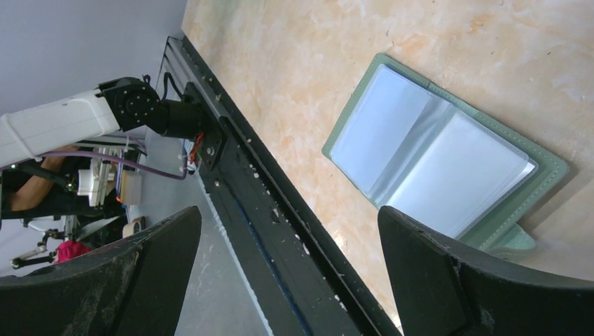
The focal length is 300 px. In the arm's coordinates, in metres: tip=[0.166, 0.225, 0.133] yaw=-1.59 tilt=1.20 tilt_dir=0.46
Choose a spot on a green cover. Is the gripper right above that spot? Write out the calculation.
Green cover: pixel (496, 234)
Spot straight below the gripper: (414, 208)
Error right in the image ≈ 0.058 m
Error up in the image ≈ -0.013 m
Image right, in the arm's axes = (cos(yaw), sin(yaw)) = (cos(-1.59), sin(-1.59)) = (-0.019, -1.000)
Image up, in the arm's axes = (-sin(yaw), cos(yaw)) = (1.000, -0.019)
Move = error right * image right + error up * image up = 0.058 * (-0.019, -1.000) + (-0.013) * (1.000, -0.019) = (-0.014, -0.058) m
Goal = tip + move = (0.166, 0.225) + (-0.014, -0.058) = (0.152, 0.167) m
Distance to move = sqrt((-0.014)^2 + (-0.058)^2) = 0.060 m
Lined up (within 0.02 m)? 0.060 >= 0.02, so no
